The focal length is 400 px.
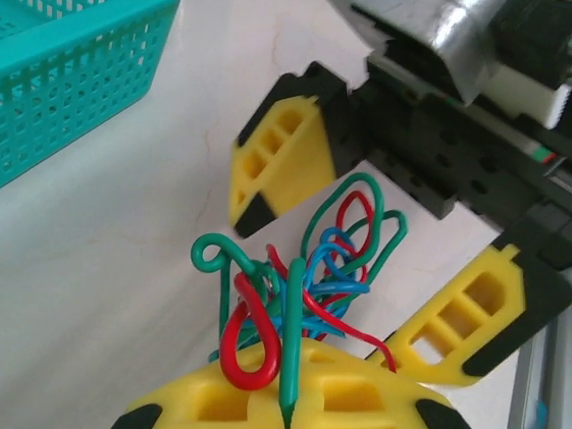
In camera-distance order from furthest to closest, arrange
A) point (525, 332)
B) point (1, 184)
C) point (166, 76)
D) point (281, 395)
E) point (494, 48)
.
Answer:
1. point (166, 76)
2. point (1, 184)
3. point (525, 332)
4. point (494, 48)
5. point (281, 395)

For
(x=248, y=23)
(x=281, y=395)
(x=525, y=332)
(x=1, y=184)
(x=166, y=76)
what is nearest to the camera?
(x=281, y=395)

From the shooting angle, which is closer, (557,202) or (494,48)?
(494,48)

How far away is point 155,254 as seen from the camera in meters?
0.236

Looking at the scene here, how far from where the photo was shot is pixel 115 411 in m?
0.182

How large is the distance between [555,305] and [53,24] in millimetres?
222

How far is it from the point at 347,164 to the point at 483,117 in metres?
0.065

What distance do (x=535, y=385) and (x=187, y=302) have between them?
21.4 cm

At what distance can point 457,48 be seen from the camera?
86 millimetres

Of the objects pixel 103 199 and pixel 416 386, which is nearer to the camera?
pixel 416 386

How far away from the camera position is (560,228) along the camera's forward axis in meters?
0.119

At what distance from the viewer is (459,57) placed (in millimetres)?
89

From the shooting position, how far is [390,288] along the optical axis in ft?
0.859

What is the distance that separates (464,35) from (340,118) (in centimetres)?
8.7

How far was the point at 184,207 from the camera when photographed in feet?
0.860

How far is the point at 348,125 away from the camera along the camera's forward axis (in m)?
0.175

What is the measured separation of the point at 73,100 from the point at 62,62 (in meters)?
0.037

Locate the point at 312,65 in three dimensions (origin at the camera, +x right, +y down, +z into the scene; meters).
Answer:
(0.011, -0.063, 0.169)

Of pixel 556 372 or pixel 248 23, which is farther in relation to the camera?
pixel 248 23

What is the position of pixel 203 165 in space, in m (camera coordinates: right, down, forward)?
(-0.060, -0.035, 0.290)

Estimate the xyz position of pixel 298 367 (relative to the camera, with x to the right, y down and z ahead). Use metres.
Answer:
(0.002, 0.027, 0.071)

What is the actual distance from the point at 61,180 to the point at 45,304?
0.085 m

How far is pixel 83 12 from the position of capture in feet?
0.619
